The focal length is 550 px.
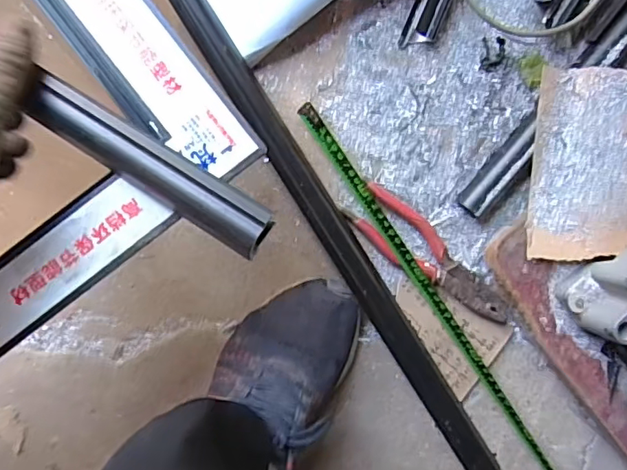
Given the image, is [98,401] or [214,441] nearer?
[214,441]

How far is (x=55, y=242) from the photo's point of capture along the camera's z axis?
0.351m

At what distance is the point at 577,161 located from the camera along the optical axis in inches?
20.40

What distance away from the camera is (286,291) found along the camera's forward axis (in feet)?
1.780

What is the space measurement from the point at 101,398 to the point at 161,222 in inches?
11.44

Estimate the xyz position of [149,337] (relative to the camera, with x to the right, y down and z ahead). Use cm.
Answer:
(-16.2, 10.1, 55.8)

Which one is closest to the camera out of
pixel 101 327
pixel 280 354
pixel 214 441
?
pixel 214 441

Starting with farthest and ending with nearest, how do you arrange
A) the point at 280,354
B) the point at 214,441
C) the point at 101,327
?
1. the point at 101,327
2. the point at 280,354
3. the point at 214,441

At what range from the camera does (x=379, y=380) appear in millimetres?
562

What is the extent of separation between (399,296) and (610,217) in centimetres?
21.8

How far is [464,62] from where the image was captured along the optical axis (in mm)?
535

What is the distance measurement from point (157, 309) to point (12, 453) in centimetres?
19.8

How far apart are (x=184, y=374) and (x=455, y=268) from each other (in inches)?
11.38

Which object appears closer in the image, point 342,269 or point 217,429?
point 217,429

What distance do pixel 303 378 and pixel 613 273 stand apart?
0.970 feet

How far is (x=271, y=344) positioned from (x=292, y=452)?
0.301 feet

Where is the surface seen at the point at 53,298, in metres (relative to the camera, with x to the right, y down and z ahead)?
(-0.162, 0.039, 0.352)

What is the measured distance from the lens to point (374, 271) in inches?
21.39

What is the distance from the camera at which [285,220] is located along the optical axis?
54.8cm

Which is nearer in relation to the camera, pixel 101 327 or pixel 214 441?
pixel 214 441

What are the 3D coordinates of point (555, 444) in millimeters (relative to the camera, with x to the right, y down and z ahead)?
(255, 220, 581)

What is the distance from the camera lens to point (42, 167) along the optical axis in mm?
543

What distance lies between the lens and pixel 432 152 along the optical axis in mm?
543
